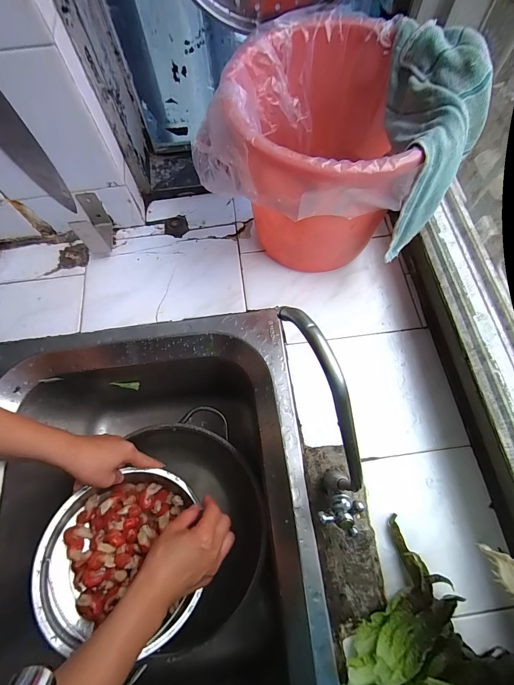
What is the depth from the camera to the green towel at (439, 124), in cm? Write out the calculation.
Edge pixels: (416, 20), (388, 263)
Real size across the line of sight ≈ 24.0 cm
Size in pixels = √((416 − 388)² + (263 − 20)²) = 245 px
Focal length ≈ 320 px
Distance = focal length × real size / size in pixels = 320 × 24.0 / 245 = 31.3 cm
